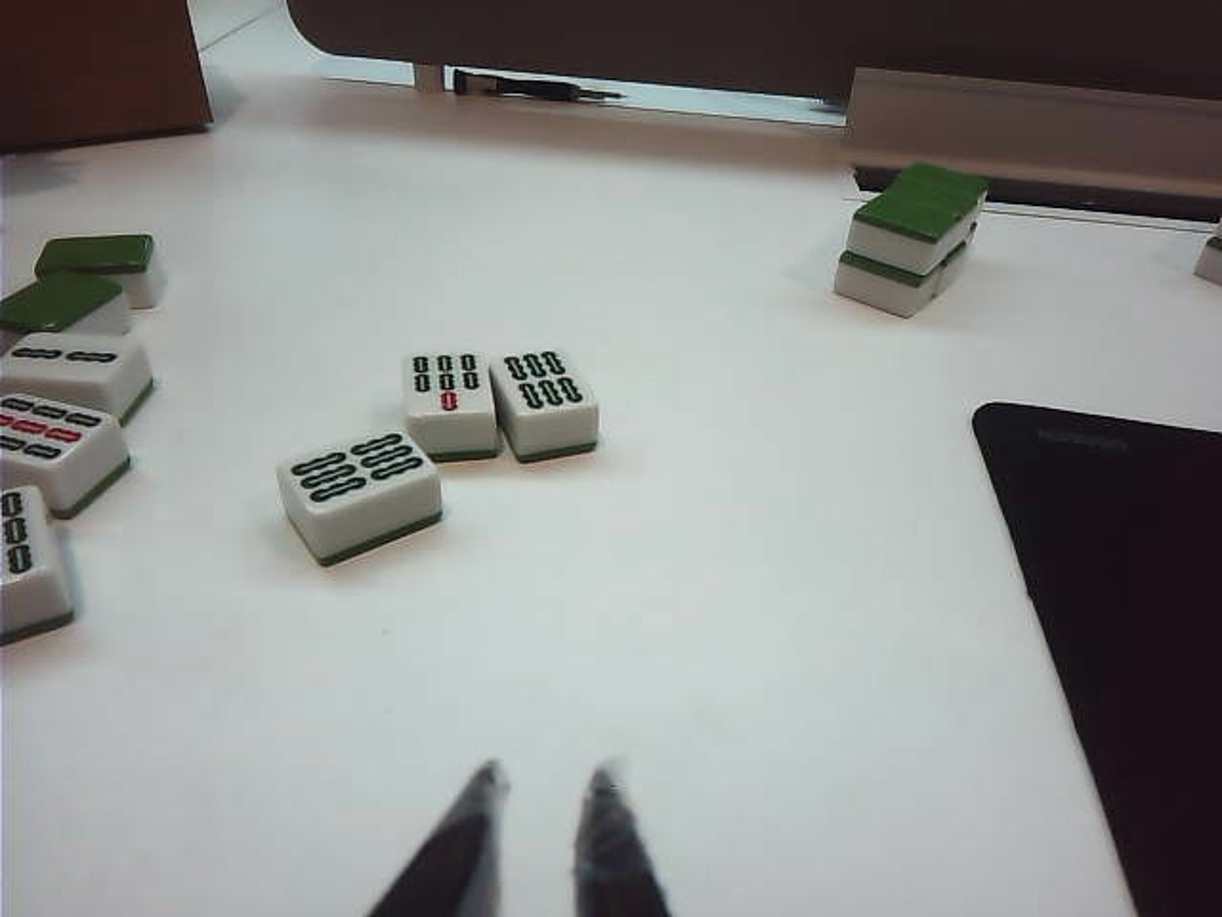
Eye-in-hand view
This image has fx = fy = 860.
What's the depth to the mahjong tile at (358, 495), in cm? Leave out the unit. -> 27.2
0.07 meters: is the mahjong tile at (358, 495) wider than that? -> Nope.
